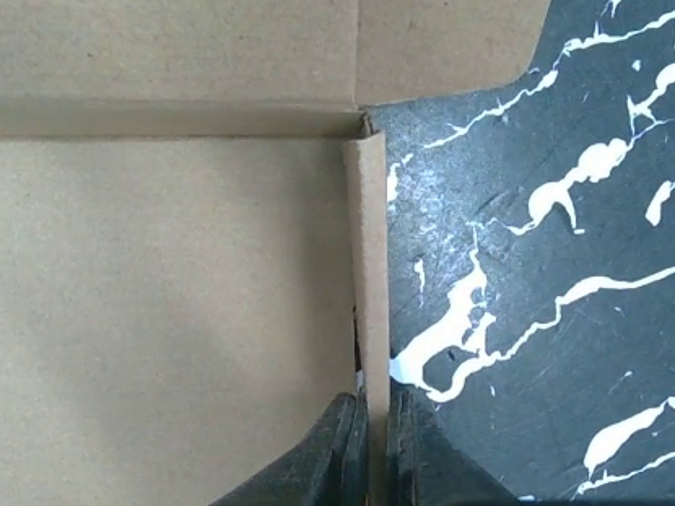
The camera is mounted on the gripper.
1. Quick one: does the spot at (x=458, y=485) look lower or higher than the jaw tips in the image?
In the image, the spot at (x=458, y=485) appears lower than the jaw tips.
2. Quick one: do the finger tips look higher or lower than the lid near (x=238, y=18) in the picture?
The finger tips are lower in the picture.
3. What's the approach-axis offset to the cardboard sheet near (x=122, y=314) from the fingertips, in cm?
It's 1.4 centimetres.
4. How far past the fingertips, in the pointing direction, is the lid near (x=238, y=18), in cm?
Something like 5.4 centimetres.
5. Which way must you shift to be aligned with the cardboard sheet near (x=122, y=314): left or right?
Left, judging by the image.
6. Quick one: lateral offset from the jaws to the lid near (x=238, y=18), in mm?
28 millimetres to the left.
